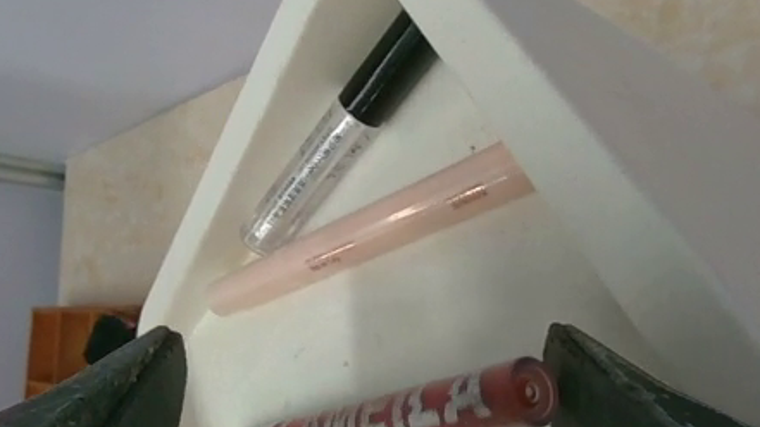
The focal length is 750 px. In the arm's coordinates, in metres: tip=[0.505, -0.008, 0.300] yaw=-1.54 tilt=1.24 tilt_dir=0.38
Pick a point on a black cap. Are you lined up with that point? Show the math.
Black cap: pixel (392, 69)
Spot straight below the gripper: (483, 348)
Offset right in the image ≈ -0.017 m
Offset up in the image ≈ 0.073 m
Image right, in the arm's axes = (cos(yaw), sin(yaw)) = (cos(-1.54), sin(-1.54)) = (0.031, -1.000)
Image up, in the arm's axes = (-sin(yaw), cos(yaw)) = (1.000, 0.031)
Move = offset right · image right + offset up · image up = -0.017 · (0.031, -1.000) + 0.073 · (1.000, 0.031) = (0.072, 0.019) m
Goal = tip + move = (0.505, -0.008) + (0.072, 0.019) = (0.577, 0.011) m
Length of the move = √(0.072² + 0.019²) = 0.074 m
Lined up (within 0.02 m)? 0.074 ≥ 0.02, so no
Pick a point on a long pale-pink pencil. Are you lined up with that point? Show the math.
Long pale-pink pencil: pixel (478, 185)
Spot straight below the gripper: (483, 348)
Offset right in the image ≈ 0.006 m
Offset up in the image ≈ 0.037 m
Image right, in the arm's axes = (cos(yaw), sin(yaw)) = (cos(-1.54), sin(-1.54)) = (0.031, -1.000)
Image up, in the arm's axes = (-sin(yaw), cos(yaw)) = (1.000, 0.031)
Move = offset right · image right + offset up · image up = 0.006 · (0.031, -1.000) + 0.037 · (1.000, 0.031) = (0.037, -0.005) m
Goal = tip + move = (0.505, -0.008) + (0.037, -0.005) = (0.542, -0.013) m
Length of the move = √(0.037² + (-0.005)²) = 0.037 m
Lined up (within 0.02 m)? 0.037 ≥ 0.02, so no
